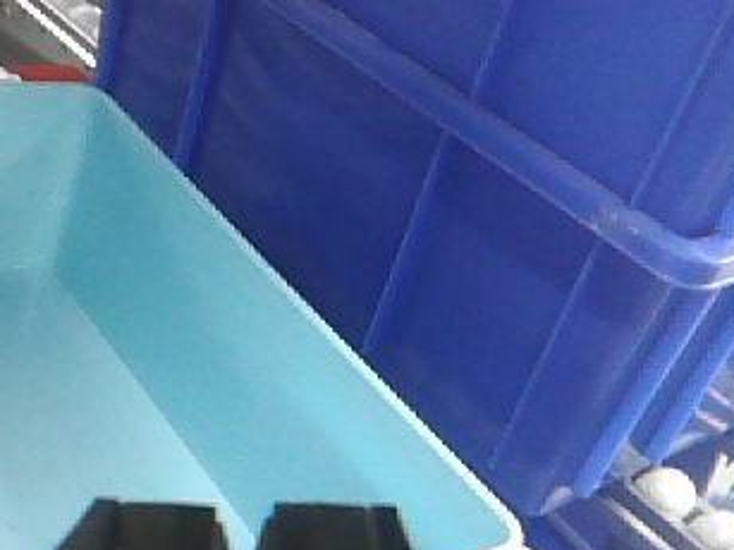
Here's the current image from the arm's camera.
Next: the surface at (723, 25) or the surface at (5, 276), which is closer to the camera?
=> the surface at (723, 25)
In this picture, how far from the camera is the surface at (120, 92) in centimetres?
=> 73.6 centimetres
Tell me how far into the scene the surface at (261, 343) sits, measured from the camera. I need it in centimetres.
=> 52.1 centimetres
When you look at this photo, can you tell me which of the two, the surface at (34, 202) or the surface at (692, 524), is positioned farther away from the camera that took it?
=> the surface at (692, 524)
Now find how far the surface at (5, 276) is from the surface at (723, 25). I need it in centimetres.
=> 34.9 centimetres
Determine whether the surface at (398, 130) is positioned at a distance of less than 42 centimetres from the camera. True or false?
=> false
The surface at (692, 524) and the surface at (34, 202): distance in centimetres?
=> 40.4 centimetres
